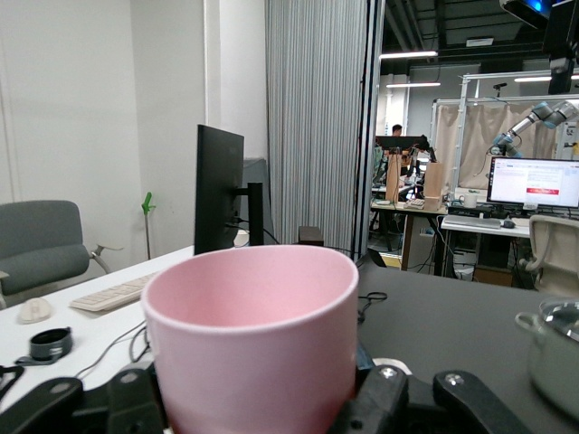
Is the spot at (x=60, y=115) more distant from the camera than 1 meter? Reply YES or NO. YES
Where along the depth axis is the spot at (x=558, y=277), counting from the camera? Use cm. approximately 184.0 centimeters
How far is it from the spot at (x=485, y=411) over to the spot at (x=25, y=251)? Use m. approximately 2.152 meters
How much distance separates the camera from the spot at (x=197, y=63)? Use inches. approximately 85.5 inches
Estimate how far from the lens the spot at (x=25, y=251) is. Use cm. approximately 173.6 centimeters
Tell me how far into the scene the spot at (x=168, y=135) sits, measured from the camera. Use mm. approximately 2359 millimeters
